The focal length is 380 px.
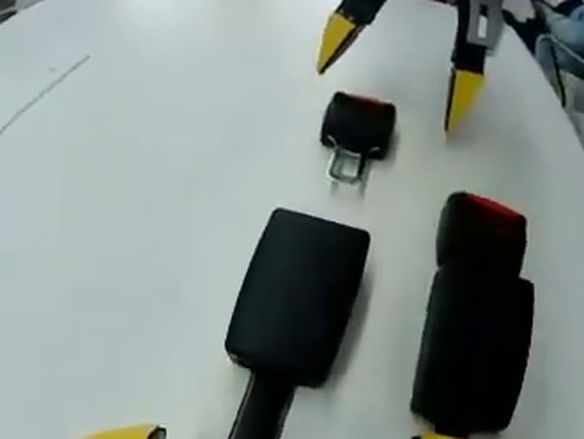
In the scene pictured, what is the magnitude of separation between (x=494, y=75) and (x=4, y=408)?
1.806 feet

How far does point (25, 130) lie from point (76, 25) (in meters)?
0.334

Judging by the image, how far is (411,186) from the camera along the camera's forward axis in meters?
0.247

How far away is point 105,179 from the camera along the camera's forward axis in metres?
0.244

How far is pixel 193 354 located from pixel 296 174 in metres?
0.135

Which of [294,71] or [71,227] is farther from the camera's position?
[294,71]

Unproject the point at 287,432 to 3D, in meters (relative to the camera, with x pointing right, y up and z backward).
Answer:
(-0.001, -0.093, -0.145)

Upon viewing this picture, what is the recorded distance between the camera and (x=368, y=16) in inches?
9.74

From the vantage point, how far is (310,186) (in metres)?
0.242

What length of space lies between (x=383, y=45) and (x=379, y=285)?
1.088 ft

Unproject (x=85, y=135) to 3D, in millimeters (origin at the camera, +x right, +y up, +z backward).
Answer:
(-174, 75, -280)

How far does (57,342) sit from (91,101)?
0.812ft

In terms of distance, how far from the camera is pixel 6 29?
1.916 feet

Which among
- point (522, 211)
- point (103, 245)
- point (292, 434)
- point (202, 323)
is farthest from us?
point (522, 211)

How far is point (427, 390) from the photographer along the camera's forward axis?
0.450 ft

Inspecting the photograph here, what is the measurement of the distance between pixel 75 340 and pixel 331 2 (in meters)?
0.568

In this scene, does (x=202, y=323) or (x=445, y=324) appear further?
(x=202, y=323)

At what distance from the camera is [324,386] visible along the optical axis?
0.160 meters

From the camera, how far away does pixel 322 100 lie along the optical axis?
312mm

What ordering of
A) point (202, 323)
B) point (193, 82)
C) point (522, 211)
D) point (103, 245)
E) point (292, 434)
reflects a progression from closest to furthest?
point (292, 434)
point (202, 323)
point (103, 245)
point (522, 211)
point (193, 82)

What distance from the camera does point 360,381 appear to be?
6.37 inches

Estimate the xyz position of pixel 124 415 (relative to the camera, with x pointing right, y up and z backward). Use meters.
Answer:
(-0.078, -0.090, -0.145)
